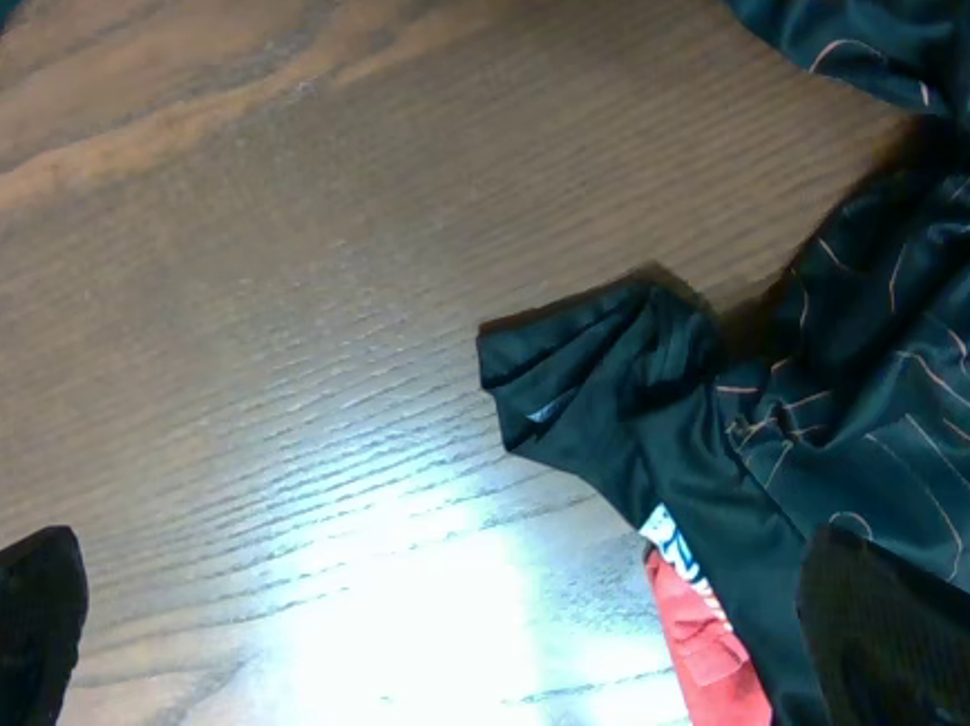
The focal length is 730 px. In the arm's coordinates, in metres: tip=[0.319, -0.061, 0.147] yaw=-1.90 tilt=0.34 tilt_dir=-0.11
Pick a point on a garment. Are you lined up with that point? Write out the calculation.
Garment: pixel (937, 416)
Spot straight below the gripper: (472, 378)
Error right in the image ≈ 0.139 m
Error up in the image ≈ -0.003 m
Image right, in the arm's axes = (cos(yaw), sin(yaw)) = (cos(-1.90), sin(-1.90)) = (-0.323, -0.946)
Image up, in the arm's axes = (-sin(yaw), cos(yaw)) = (0.946, -0.323)
Move = error right * image right + error up * image up = 0.139 * (-0.323, -0.946) + (-0.003) * (0.946, -0.323) = (-0.048, -0.131) m
New position = tip + move = (0.319, -0.061) + (-0.048, -0.131) = (0.271, -0.192) m
Length of the move = sqrt((-0.048)^2 + (-0.131)^2) = 0.140 m
Lined up (within 0.02 m)? 0.140 >= 0.02, so no
